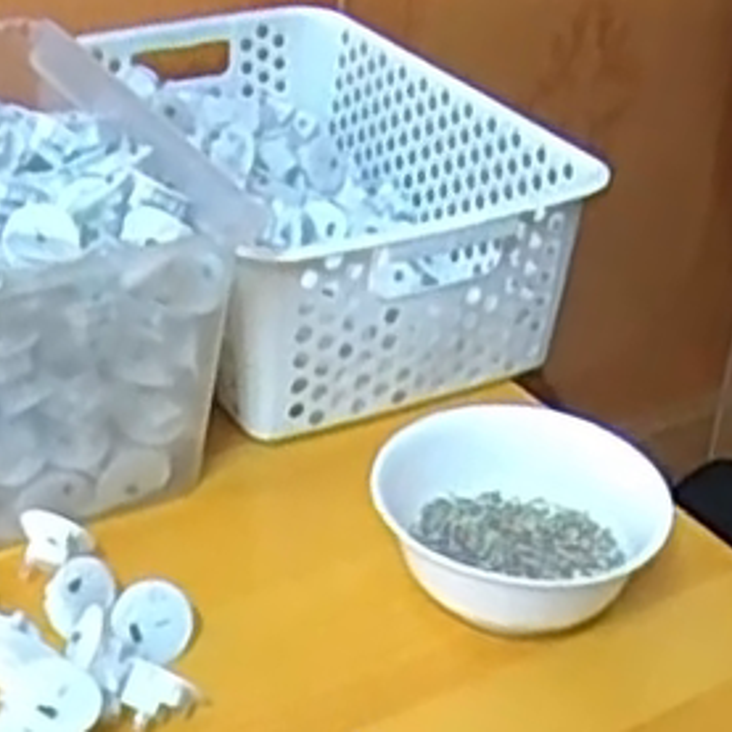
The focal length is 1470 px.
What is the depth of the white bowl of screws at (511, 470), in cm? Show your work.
Opposite edges: (372, 505), (675, 505)
Actual size ≈ 12.7 cm
Size in pixels = 675 − 372 = 303 px
Depth = focal length × actual size / size in pixels = 1470 × 12.7 / 303 = 61.6 cm
